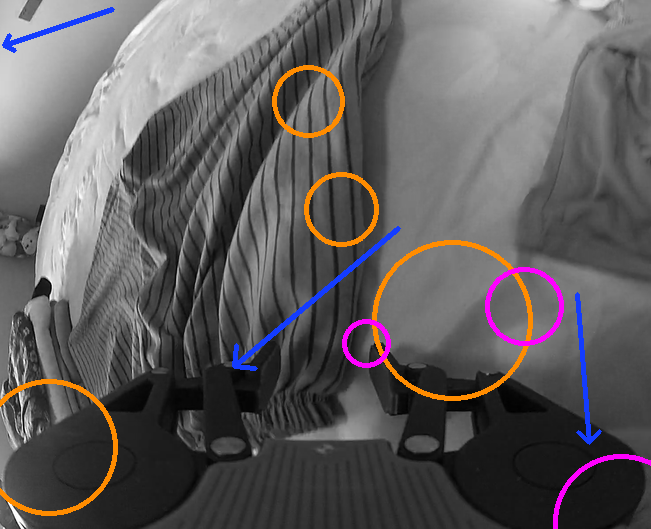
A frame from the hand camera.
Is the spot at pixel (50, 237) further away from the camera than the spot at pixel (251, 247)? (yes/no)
Yes.
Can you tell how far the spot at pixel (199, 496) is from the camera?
4 cm.
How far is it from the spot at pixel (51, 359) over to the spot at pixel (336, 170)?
60 cm.
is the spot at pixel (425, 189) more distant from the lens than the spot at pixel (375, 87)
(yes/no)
No.
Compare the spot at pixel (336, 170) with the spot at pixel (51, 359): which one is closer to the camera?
The spot at pixel (336, 170).
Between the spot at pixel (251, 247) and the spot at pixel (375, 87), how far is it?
14 cm.
